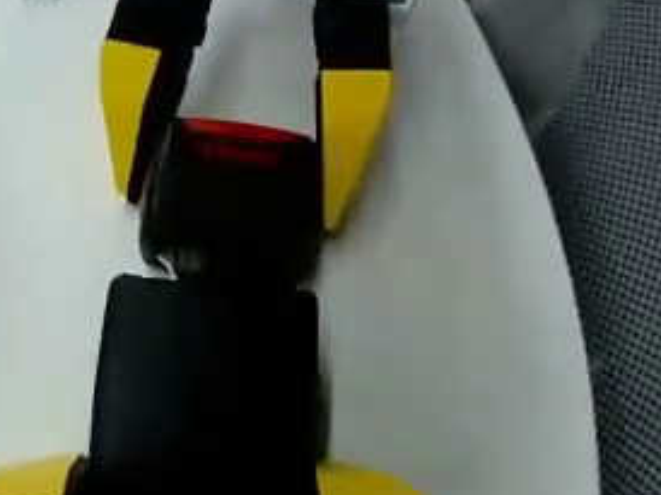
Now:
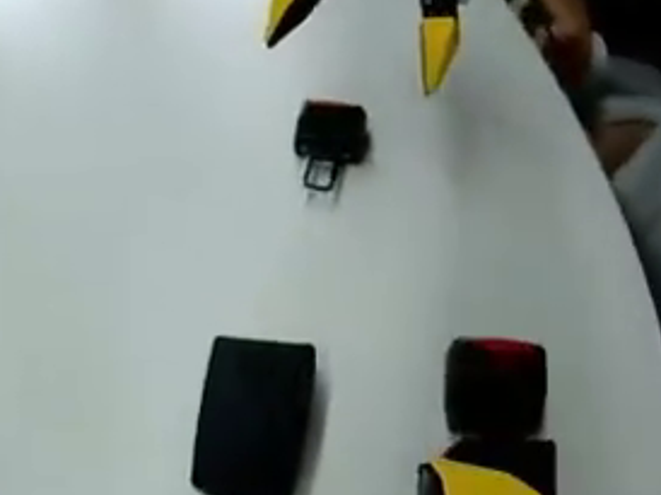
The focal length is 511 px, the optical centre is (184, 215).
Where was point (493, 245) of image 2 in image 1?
[270, 39]
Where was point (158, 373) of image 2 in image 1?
out of view
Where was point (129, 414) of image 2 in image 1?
out of view
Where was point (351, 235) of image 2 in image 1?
[65, 29]
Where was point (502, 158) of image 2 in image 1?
out of view
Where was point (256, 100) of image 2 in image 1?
out of view
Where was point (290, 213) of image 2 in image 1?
out of view
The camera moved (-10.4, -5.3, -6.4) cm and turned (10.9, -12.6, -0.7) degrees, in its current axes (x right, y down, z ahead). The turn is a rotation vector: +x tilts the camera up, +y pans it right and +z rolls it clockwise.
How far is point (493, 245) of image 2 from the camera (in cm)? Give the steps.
Same point in image 1: (270, 39)
Lens distortion: too large to triangulate
Depth ≈ 26.8 cm
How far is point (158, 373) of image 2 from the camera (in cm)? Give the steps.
Same point in image 1: out of view, so can't triangulate
Depth ≈ 25.7 cm
